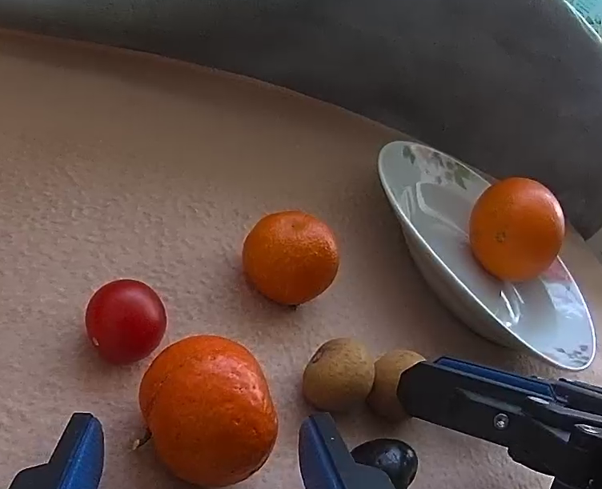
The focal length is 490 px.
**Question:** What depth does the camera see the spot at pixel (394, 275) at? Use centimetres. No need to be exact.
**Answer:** 25cm.

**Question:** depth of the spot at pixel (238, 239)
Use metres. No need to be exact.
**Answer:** 0.21m.

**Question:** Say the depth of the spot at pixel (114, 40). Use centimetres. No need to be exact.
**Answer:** 25cm.

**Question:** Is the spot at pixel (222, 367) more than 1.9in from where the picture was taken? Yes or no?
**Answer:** Yes.

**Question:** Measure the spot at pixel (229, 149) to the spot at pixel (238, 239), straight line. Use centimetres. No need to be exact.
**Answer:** 7cm.

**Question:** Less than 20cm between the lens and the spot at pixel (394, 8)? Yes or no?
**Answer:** No.

